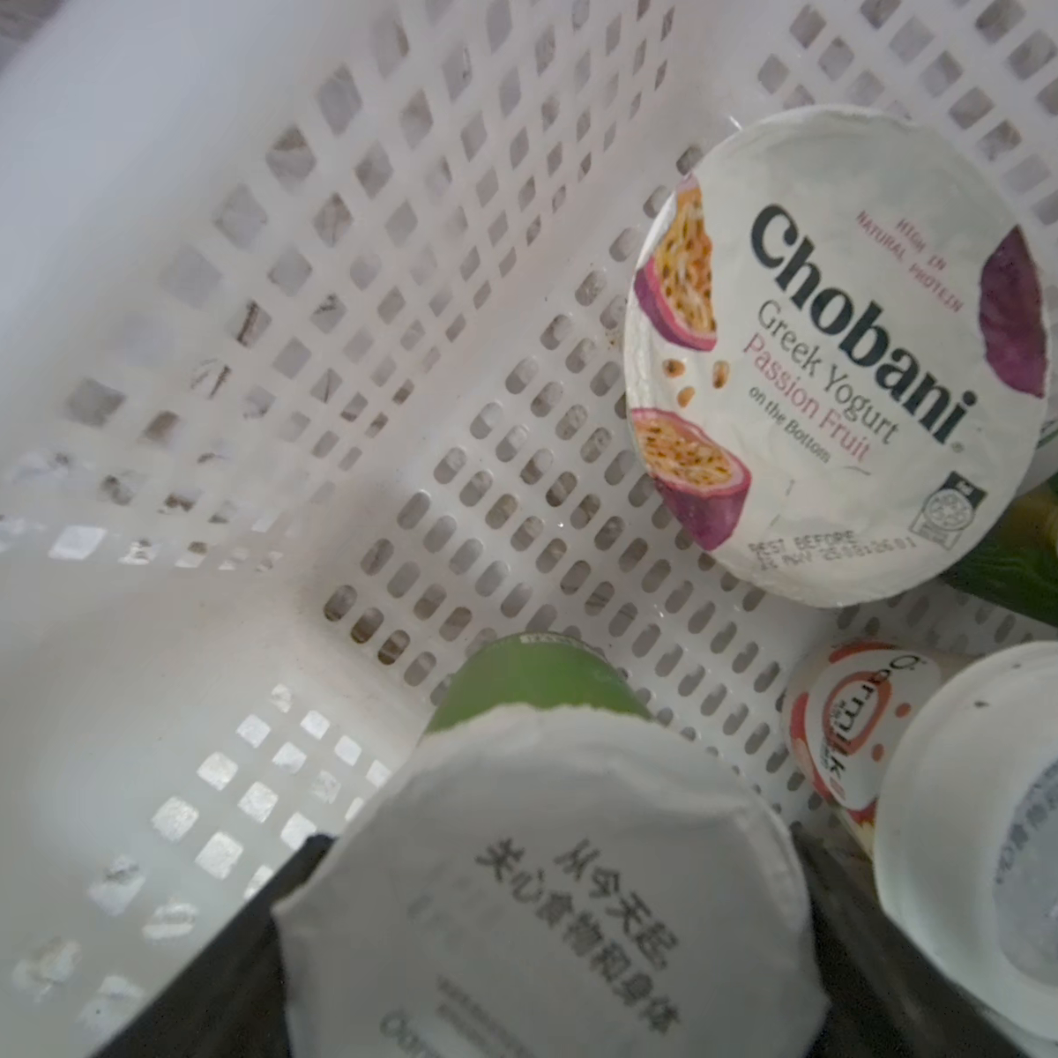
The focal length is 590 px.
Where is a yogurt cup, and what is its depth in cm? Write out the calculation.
Pixel: (544, 901)
Opposite edges: (308, 880), (806, 880)
Span in pixels = 806 − 308 = 498 px
True span ≈ 6.1 cm
Distance = focal length × true span / span in pixels = 590 × 6.1 / 498 = 7.2 cm
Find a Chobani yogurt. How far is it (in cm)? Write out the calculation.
Pixel: (837, 358)
Opposite edges: (625, 371), (1047, 340)
Span in pixels = √((1047 − 625)² + (371 − 340)²) = 423 px
True span ≈ 9.0 cm
Distance = focal length × true span / span in pixels = 590 × 9.0 / 423 = 12.6 cm
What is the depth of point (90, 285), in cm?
6.5
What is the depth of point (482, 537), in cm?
17.3
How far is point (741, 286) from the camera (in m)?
0.118
